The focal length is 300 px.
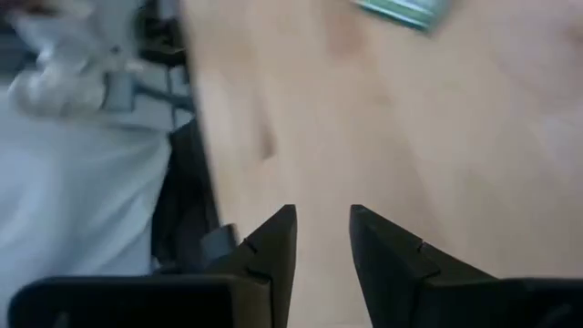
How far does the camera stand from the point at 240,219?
26.1 centimetres

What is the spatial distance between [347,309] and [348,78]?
141mm

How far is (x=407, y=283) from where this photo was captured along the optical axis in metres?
0.062

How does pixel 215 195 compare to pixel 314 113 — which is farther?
pixel 215 195

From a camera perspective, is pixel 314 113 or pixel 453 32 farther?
pixel 314 113

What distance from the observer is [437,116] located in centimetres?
14.2

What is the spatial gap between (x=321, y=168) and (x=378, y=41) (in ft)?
0.271

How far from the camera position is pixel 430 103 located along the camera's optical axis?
0.145m

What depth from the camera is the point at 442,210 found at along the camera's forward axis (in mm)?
141

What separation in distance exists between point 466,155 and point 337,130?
0.075 metres

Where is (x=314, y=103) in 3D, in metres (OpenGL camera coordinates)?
(0.015, 0.042, -0.198)

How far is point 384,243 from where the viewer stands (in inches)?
2.91

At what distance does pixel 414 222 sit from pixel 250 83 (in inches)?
6.54

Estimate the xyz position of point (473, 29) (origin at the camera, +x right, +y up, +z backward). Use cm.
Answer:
(8.1, 6.1, -13.0)

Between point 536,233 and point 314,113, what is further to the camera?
point 314,113

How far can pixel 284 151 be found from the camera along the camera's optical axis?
0.717 feet

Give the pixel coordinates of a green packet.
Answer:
(401,8)

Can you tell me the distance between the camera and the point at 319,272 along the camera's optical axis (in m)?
0.196
